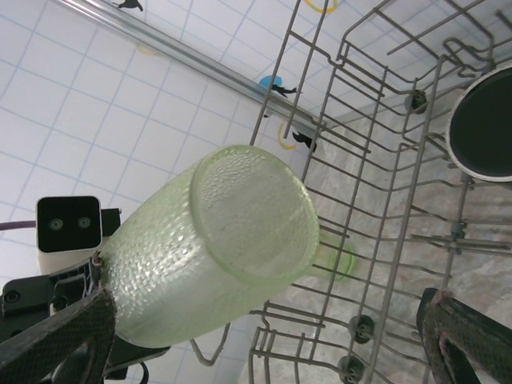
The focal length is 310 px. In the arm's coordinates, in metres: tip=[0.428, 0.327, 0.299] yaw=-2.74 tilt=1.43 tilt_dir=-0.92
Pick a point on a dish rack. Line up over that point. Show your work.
Dish rack: at (411, 147)
Spot straight below the gripper: right of the picture
Gap right in the picture ~ -0.028 m
Gap up in the picture ~ 0.300 m
Picture right, in the arm's axes = (cos(yaw), sin(yaw)) = (cos(-2.74), sin(-2.74)) = (-0.920, -0.391)
Picture up, in the arm's axes = (-sin(yaw), cos(yaw)) = (0.391, -0.920)
Move = gap right * picture right + gap up * picture up = -0.028 * (-0.920, -0.391) + 0.300 * (0.391, -0.920) = (0.143, -0.265) m
Target = tip + move = (0.428, 0.327) + (0.143, -0.265) = (0.571, 0.062) m
Length of the move = sqrt(0.143**2 + (-0.265)**2) = 0.301 m
Already lined up (within 0.02 m)? 0.301 >= 0.02, so no
